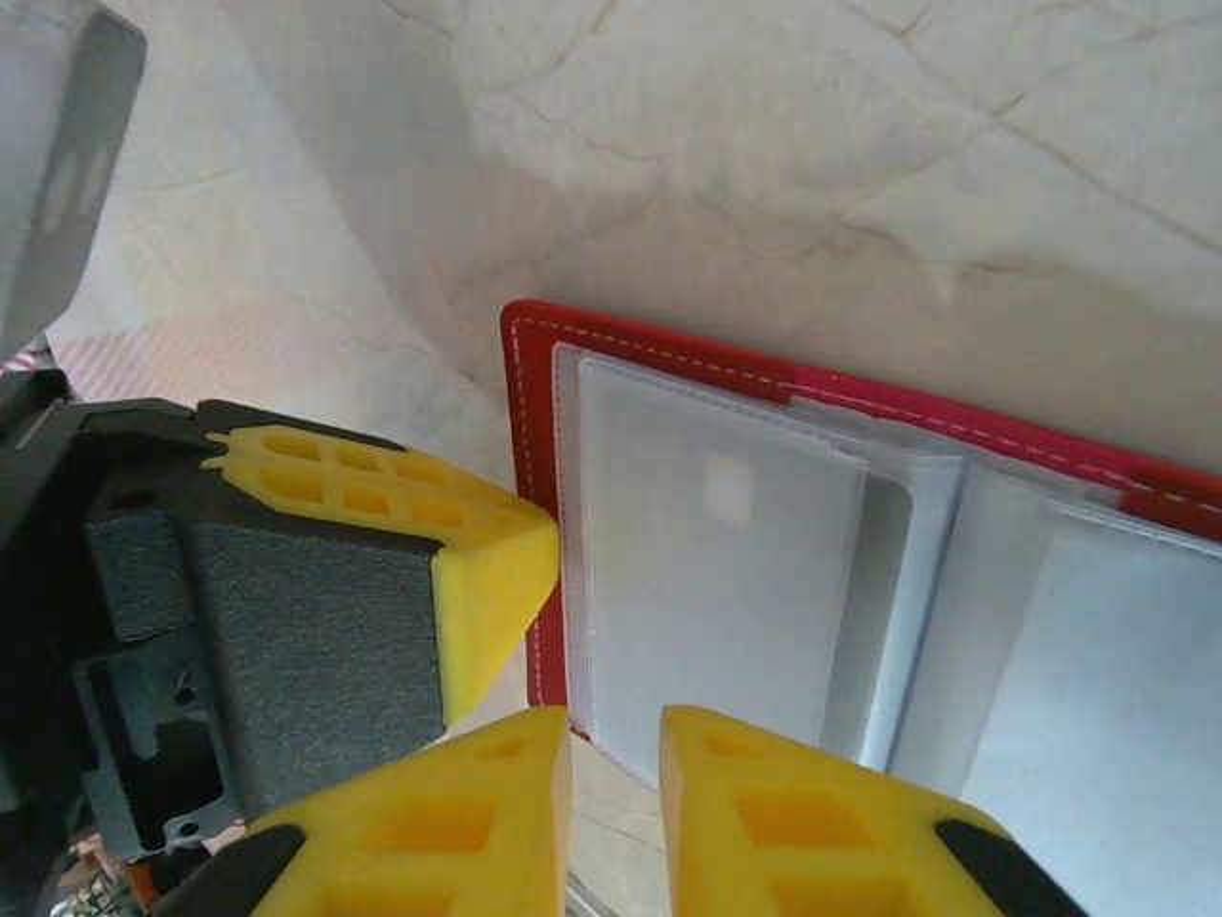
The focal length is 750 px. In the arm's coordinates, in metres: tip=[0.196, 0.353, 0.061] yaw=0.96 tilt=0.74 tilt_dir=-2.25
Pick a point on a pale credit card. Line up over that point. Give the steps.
Pale credit card: at (716, 574)
Going straight down, the gripper lands at: (782, 603)
Error right in the image ~ -0.012 m
Error up in the image ~ 0.000 m
Image right, in the arm's axes = (cos(yaw), sin(yaw)) = (cos(0.96), sin(0.96)) = (0.574, 0.819)
Image up, in the arm's axes = (-sin(yaw), cos(yaw)) = (-0.819, 0.574)
Move = error right * image right + error up * image up = -0.012 * (0.574, 0.819) + 0.000 * (-0.819, 0.574) = (-0.007, -0.010) m
Target = tip + move = (0.196, 0.353) + (-0.007, -0.010) = (0.189, 0.343) m
Length of the move = sqrt((-0.007)**2 + (-0.010)**2) = 0.012 m
Lined up to begin with (within 0.02 m)? 0.012 < 0.02, so yes
